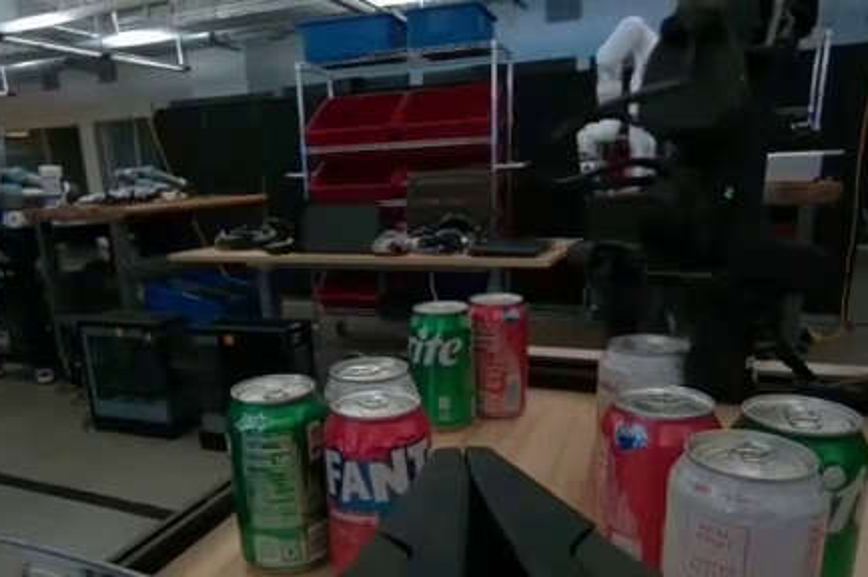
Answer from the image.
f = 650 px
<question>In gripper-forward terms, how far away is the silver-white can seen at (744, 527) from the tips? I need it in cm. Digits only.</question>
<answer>13.2</answer>
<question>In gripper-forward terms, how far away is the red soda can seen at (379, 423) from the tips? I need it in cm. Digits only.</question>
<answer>22.6</answer>
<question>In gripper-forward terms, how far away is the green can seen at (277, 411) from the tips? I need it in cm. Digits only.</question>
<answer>26.3</answer>
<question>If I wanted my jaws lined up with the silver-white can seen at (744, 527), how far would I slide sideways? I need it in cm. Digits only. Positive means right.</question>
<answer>13.4</answer>
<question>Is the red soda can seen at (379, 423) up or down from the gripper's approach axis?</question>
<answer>down</answer>
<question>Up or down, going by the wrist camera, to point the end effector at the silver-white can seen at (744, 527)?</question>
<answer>down</answer>
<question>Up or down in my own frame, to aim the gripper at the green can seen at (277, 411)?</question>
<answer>down</answer>
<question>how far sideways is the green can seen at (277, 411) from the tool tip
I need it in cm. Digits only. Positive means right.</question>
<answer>-8.2</answer>
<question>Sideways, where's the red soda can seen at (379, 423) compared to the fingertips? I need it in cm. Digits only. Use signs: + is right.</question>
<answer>-1.9</answer>
